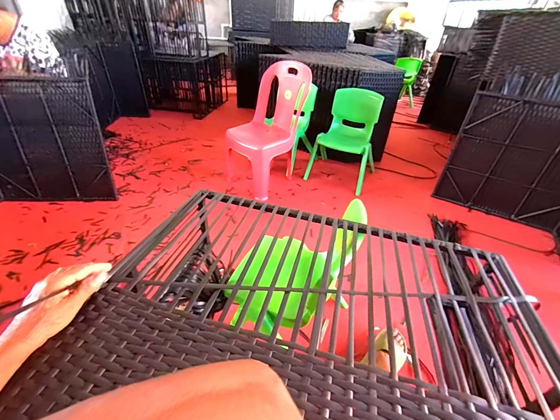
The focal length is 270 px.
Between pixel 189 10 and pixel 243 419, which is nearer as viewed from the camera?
pixel 243 419

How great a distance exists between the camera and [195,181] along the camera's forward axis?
1707mm

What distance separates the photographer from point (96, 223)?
135.1 cm

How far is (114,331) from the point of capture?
14.20 inches

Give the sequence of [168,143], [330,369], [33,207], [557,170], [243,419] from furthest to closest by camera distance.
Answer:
[168,143], [33,207], [557,170], [330,369], [243,419]

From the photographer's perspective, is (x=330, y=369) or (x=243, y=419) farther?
(x=330, y=369)

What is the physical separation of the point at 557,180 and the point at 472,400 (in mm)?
1500

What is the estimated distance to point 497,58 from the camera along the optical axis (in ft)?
4.64

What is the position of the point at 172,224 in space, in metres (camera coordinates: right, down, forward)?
(-0.220, 0.030, 0.566)

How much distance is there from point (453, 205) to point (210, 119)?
2086 millimetres

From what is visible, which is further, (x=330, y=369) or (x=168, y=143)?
(x=168, y=143)

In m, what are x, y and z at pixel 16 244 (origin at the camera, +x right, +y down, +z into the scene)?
(-1.176, 0.152, 1.223)

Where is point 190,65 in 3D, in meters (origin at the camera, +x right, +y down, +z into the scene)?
(-0.815, -1.310, 2.488)

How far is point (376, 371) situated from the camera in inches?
13.72

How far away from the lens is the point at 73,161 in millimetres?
1385

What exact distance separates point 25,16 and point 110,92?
64.1 centimetres

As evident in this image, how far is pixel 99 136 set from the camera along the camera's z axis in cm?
135.7

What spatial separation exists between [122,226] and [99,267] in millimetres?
1092

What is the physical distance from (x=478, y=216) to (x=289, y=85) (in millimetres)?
1267

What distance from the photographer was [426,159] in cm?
217.1

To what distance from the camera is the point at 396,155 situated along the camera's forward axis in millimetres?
2203

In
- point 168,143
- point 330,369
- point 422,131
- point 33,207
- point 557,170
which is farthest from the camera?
point 422,131

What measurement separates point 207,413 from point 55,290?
1.020ft
